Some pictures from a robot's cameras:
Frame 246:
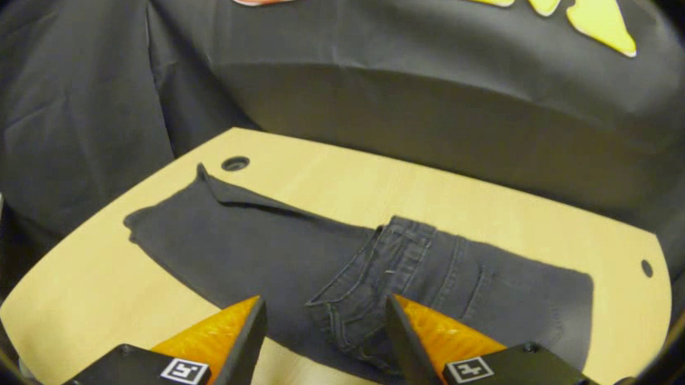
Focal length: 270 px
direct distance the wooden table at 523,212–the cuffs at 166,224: 55.6 cm.
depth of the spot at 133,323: 18.4 cm.
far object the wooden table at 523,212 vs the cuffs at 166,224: The wooden table.
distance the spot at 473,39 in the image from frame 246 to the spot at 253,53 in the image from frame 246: 41.3 cm.
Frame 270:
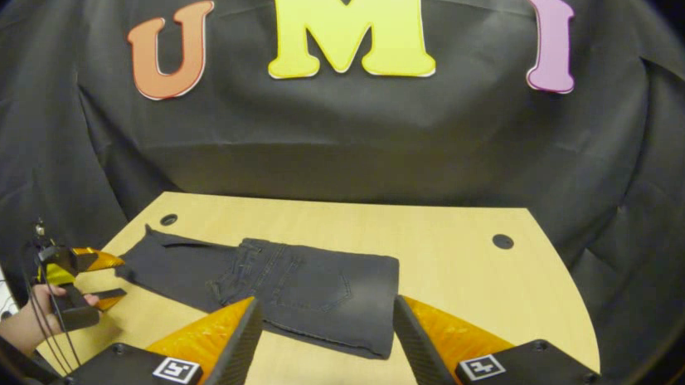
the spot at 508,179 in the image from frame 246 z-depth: 43.7 cm.
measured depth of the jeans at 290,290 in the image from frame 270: 42.2 cm.
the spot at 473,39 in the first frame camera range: 31.5 cm.
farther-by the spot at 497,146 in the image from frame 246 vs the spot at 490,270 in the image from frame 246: 16.6 cm.
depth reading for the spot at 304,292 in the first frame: 23.9 cm.
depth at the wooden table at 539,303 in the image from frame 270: 36.7 cm.
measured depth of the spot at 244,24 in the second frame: 49.2 cm.
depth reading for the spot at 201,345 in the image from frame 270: 8.6 cm.
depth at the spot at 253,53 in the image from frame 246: 45.7 cm.
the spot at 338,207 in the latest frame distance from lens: 69.6 cm.
